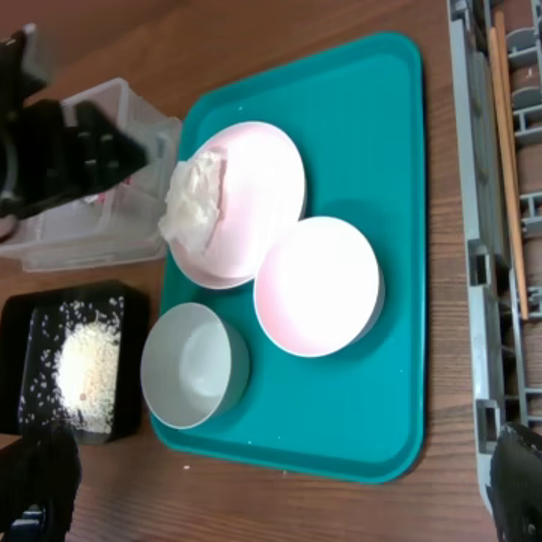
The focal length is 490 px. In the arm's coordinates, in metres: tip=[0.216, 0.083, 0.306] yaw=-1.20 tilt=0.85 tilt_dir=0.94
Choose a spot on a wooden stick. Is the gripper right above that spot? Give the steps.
Wooden stick: at (496, 42)
Where the gripper would land: (486, 415)
Error right in the picture ≈ 0.022 m
Error up in the picture ≈ 0.291 m
Picture right, in the arm's axes = (cos(yaw), sin(yaw)) = (cos(-1.20), sin(-1.20)) = (0.362, -0.932)
Picture up, in the arm's axes = (-sin(yaw), cos(yaw)) = (0.932, 0.362)
Move = error right · picture right + error up · picture up = 0.022 · (0.362, -0.932) + 0.291 · (0.932, 0.362) = (0.279, 0.085) m
Goal = tip + move = (0.216, 0.083) + (0.279, 0.085) = (0.495, 0.168) m
Length of the move = √(0.279² + 0.085²) = 0.292 m
Lined up (within 0.02 m)? 0.292 ≥ 0.02, so no
